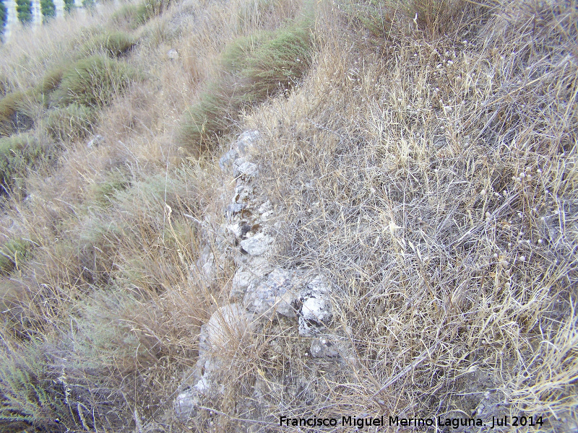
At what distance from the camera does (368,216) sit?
1.91m

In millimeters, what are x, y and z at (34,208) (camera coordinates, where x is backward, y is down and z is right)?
(-3682, -97, -2975)

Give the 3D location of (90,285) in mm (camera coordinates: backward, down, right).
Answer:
(-2574, 564, -1620)

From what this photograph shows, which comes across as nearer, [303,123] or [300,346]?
[300,346]

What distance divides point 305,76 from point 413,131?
5.17ft

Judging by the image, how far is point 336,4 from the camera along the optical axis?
3078mm

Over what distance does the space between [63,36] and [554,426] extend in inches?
374

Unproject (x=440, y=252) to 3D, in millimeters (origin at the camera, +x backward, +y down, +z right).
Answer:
(-1627, 185, 781)

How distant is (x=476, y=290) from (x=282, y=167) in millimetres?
1461

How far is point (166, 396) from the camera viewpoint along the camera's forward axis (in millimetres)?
1964

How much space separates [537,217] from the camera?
5.08 feet

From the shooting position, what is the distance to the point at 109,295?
2.48 m

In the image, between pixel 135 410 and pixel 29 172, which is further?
pixel 29 172

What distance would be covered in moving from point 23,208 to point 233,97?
2.93m

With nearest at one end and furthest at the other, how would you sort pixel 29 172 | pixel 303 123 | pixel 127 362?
pixel 127 362
pixel 303 123
pixel 29 172

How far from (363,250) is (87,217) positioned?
2.86 meters

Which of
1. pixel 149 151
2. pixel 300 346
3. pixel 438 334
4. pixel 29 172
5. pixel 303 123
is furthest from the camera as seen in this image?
pixel 29 172

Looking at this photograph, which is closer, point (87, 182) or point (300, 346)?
point (300, 346)

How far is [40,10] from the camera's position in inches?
485

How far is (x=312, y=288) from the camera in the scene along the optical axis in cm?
180

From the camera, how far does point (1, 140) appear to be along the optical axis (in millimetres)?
4973

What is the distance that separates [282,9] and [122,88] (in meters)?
2.85

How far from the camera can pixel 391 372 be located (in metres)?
1.44
